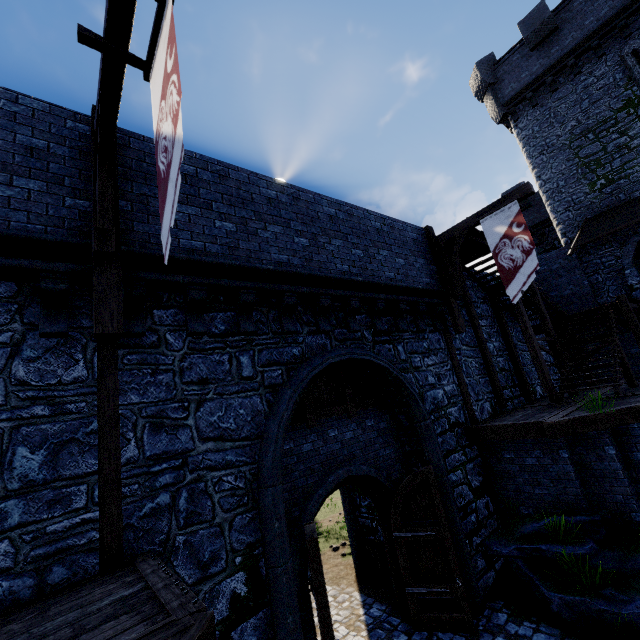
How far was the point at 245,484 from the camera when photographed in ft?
18.2

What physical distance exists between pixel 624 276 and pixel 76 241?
813 inches

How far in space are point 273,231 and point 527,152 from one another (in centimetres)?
1869

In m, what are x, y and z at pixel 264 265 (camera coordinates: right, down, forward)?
(-1.16, -1.13, 6.66)

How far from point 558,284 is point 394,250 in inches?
488

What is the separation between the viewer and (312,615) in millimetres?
6465

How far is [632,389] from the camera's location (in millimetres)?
10906

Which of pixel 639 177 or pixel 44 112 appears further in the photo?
pixel 639 177

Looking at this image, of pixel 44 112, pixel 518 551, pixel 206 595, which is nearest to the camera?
pixel 206 595

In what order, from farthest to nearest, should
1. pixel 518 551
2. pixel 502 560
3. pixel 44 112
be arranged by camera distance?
pixel 502 560 > pixel 518 551 > pixel 44 112

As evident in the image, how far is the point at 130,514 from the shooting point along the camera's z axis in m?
4.50

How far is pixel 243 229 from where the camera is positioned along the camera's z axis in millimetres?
6723

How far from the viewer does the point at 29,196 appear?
4.56m

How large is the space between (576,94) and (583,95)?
0.35 meters

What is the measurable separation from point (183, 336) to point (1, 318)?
92.8 inches

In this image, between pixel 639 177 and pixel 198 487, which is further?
pixel 639 177

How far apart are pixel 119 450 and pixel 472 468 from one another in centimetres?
930

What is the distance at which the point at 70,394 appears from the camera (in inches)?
178

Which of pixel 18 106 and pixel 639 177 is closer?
pixel 18 106

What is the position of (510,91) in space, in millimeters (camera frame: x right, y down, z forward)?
(11078, -13288, 18609)

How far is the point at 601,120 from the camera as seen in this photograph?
15.7m

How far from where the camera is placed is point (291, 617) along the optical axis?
5098 millimetres

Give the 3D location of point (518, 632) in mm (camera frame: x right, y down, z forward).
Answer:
(4233, 6664, 6824)
